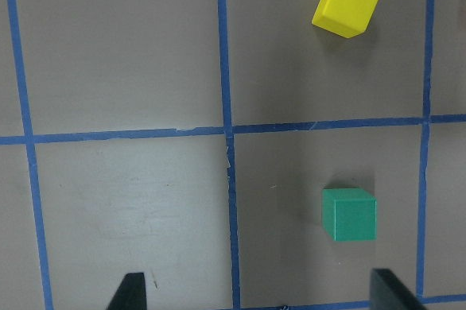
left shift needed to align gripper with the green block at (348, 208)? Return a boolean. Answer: False
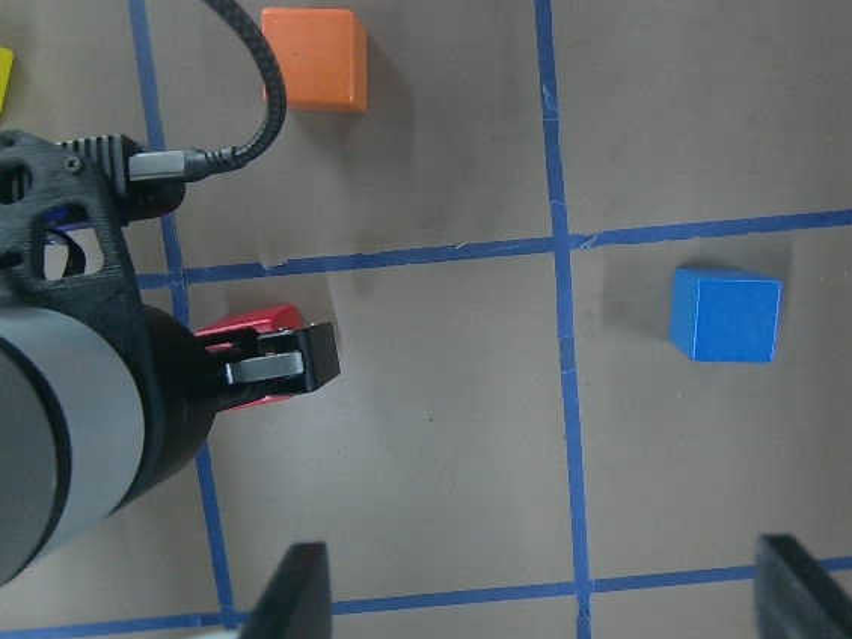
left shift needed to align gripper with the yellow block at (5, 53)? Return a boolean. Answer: True
